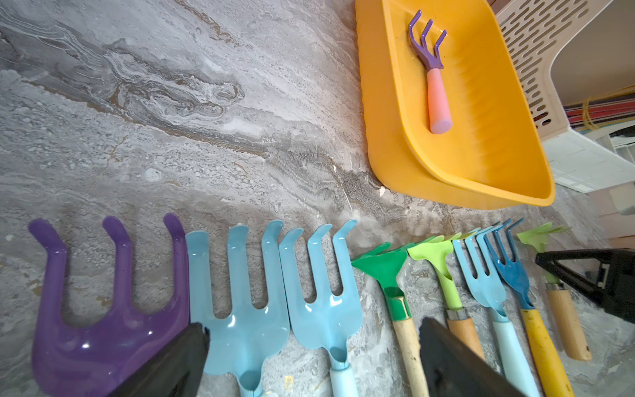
Is the gripper currently to the right of the hand rake at pixel (434, 89), so that it must move left? -> no
In image terms, is the yellow-orange storage box at pixel (481, 192) left of the end effector? -> no
